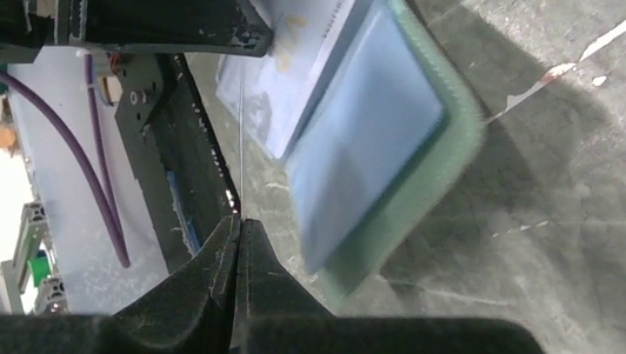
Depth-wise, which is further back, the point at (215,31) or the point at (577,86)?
the point at (215,31)
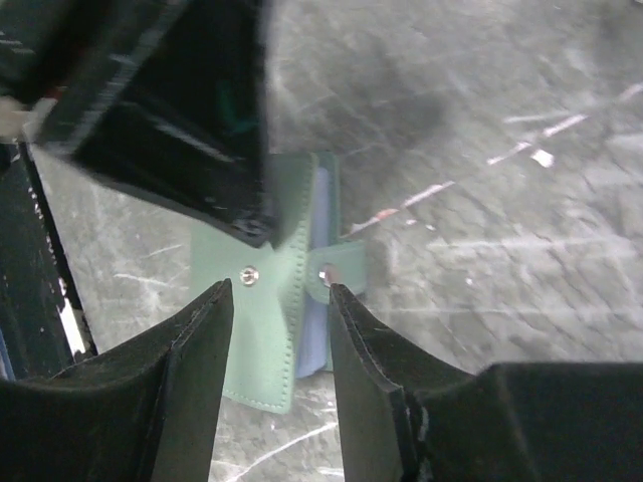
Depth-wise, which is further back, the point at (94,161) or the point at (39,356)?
the point at (39,356)
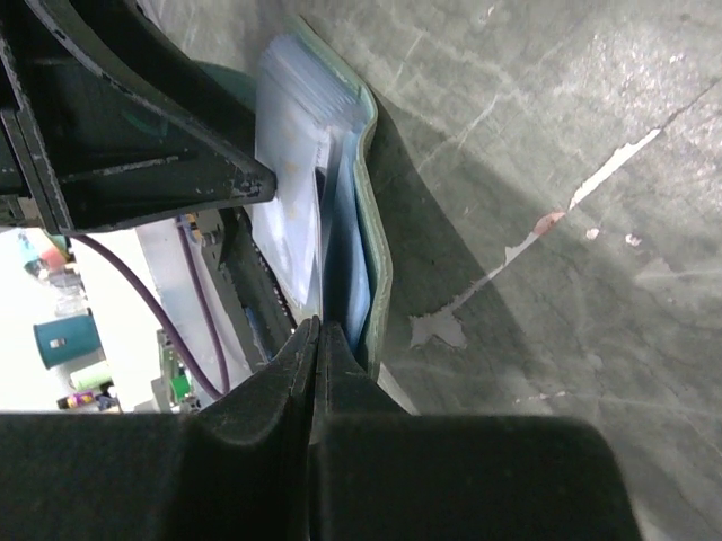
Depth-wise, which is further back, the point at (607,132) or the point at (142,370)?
the point at (142,370)
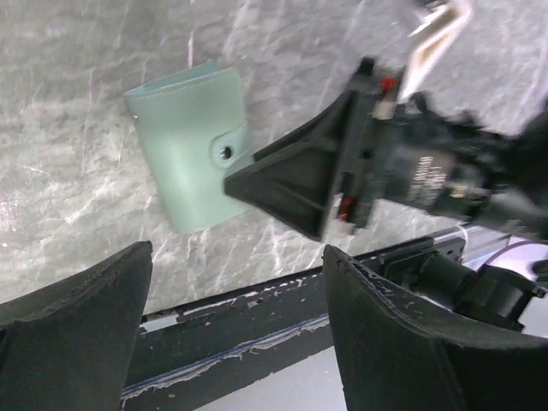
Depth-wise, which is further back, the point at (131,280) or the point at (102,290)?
the point at (131,280)
